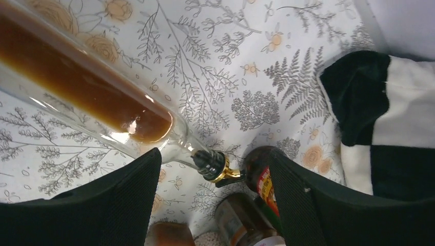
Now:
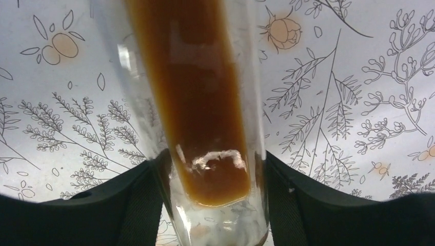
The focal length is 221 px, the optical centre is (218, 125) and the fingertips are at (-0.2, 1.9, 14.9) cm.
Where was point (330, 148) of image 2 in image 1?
[204, 69]
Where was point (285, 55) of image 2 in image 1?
[130, 22]
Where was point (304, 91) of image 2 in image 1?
[158, 40]
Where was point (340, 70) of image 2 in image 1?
[172, 16]
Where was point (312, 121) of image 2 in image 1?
[178, 56]
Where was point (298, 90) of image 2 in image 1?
[154, 41]
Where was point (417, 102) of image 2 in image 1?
[238, 14]
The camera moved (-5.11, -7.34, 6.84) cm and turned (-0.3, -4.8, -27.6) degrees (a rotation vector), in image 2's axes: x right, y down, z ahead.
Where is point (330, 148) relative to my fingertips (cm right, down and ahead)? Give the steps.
Same point in image 1: (204, 69)
Lens distortion: small
Without the rotation = (204, 69) rotated by (0.3, 4.8, 27.6) degrees = (250, 72)
Parallax in x = 250 - 330 = -80 px
Pixels from centre = 250 - 218 = 32 px
Depth = (focal length × move right - pixels from centre × move ahead) / parallax = (221 × (-5.11) - 32 × 6.84) / (-80) = (-1129.31 - 218.88) / (-80) = -1348.19 / (-80) = 16.9 cm
Right of the camera = (x - centre x) × depth / focal length = (330 - 218) × 16.9 / 221 = 8.6 cm
Down from the camera = (y - centre y) × depth / focal length = (148 - 125) × 16.9 / 221 = 1.8 cm
Offset = (right, down, depth) - fingertips = (8.6, 1.8, 16.9) - (-0.2, 1.9, 14.9) = (8.8, -0.1, 2.0) cm
Between the fingers? no
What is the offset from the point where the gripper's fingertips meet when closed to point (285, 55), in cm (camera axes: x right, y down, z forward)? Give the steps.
Same point in image 1: (130, 22)
Lens distortion: small
Without the rotation = (130, 22) rotated by (0.3, 4.8, 27.6) degrees = (206, -2)
Parallax in x = 206 - 285 = -79 px
Pixels from centre = 206 - 218 = -12 px
Depth = (focal length × move right - pixels from centre × move ahead) / parallax = (221 × (-5.11) - (-12) × 6.84) / (-79) = (-1129.31 - (-82.08)) / (-79) = -1047.23 / (-79) = 13.3 cm
Right of the camera = (x - centre x) × depth / focal length = (285 - 218) × 13.3 / 221 = 4.0 cm
Down from the camera = (y - centre y) × depth / focal length = (55 - 125) × 13.3 / 221 = -4.2 cm
Offset = (right, down, depth) - fingertips = (4.0, -4.2, 13.3) - (-0.2, 1.9, 14.9) = (4.2, -6.1, -1.6) cm
Between the fingers? no
